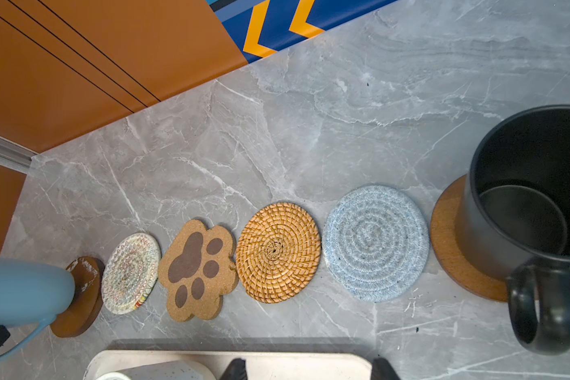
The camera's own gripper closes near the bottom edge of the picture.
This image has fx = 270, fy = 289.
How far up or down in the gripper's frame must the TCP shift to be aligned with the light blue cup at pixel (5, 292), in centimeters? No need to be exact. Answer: Down 13 cm.
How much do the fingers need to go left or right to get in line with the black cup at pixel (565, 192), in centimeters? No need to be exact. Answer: Right 18 cm.
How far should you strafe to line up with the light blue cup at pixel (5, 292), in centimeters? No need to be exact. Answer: Left 35 cm.
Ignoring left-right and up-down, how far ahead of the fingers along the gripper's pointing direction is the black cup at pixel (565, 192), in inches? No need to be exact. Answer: 5 in.
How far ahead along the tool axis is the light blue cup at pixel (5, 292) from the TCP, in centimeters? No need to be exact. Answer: 18 cm.
